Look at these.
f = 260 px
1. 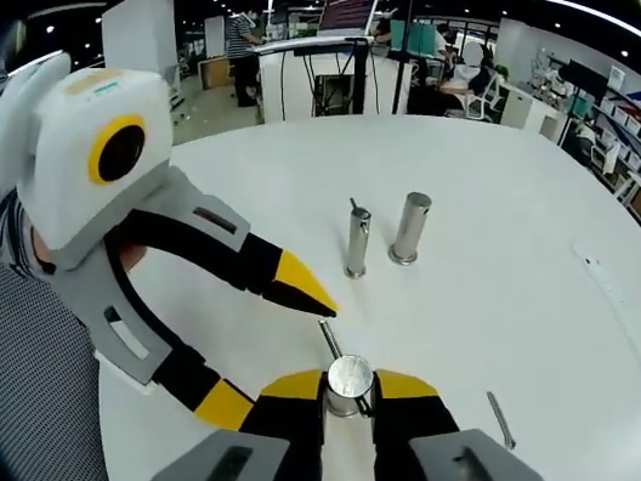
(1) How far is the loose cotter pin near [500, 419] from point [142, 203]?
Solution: 26cm.
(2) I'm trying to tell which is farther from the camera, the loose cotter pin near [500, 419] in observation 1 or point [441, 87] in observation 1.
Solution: Point [441, 87] in observation 1.
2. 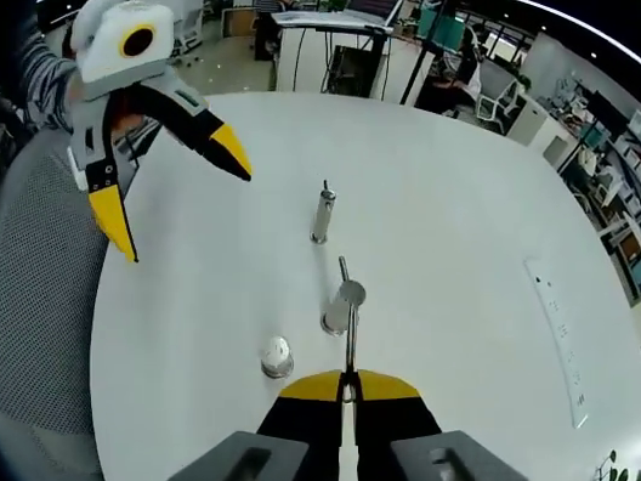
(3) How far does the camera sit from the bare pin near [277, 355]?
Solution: 18cm.
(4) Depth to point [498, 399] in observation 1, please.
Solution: 13cm.
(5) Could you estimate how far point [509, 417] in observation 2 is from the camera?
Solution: 17cm.
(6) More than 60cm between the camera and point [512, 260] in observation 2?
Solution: No.
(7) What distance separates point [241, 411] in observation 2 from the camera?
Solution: 16cm.
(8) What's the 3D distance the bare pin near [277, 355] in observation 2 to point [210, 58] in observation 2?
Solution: 401cm.
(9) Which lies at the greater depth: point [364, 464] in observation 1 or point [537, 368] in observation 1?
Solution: Point [537, 368] in observation 1.
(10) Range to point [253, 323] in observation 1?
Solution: 18cm.
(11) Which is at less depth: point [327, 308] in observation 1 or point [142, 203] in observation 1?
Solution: Point [142, 203] in observation 1.
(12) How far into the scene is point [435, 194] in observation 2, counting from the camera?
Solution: 36cm.
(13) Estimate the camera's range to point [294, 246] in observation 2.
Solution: 26cm.
